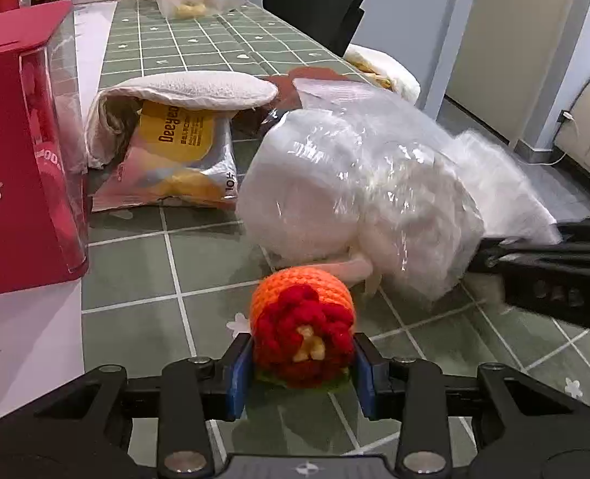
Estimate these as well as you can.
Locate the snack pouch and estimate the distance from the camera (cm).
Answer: column 173, row 154, 23 centimetres
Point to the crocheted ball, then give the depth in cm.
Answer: column 301, row 333, 12 centimetres
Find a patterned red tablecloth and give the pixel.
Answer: I don't see the patterned red tablecloth anywhere in the frame.
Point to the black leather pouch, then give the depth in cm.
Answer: This image doesn't seem to have a black leather pouch in it.
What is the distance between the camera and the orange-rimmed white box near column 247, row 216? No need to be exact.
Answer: There isn't an orange-rimmed white box in this view.
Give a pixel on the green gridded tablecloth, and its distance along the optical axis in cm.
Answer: column 173, row 264, 20 centimetres
